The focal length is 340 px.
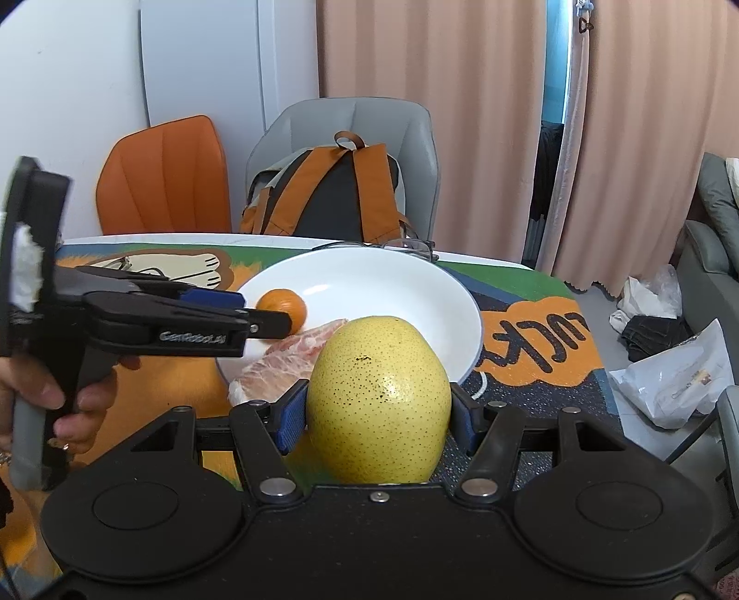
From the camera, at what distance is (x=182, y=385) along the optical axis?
24.8cm

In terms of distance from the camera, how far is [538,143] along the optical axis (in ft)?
3.85

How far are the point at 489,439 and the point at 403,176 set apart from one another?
2.196 feet

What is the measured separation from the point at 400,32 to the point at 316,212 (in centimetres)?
98.6

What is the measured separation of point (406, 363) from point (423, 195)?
0.61m

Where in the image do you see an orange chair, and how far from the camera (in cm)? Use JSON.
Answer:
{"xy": [166, 180], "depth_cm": 89.9}

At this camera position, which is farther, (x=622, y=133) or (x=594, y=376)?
(x=622, y=133)

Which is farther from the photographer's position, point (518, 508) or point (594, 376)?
point (594, 376)

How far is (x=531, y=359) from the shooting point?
10.71 inches

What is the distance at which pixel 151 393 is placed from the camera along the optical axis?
237 mm

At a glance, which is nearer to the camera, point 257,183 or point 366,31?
point 257,183

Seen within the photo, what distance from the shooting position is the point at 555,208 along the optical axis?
134.8 centimetres

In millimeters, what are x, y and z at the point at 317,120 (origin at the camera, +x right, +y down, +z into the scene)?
(-151, -449, 741)

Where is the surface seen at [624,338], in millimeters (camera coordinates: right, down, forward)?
(1107, 149, 1262)

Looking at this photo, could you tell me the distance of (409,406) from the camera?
98 millimetres

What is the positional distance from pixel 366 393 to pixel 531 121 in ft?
4.63

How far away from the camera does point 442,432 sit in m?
0.10

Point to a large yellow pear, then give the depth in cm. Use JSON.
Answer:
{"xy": [379, 402], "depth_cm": 9.9}

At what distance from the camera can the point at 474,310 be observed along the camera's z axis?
26.2 centimetres
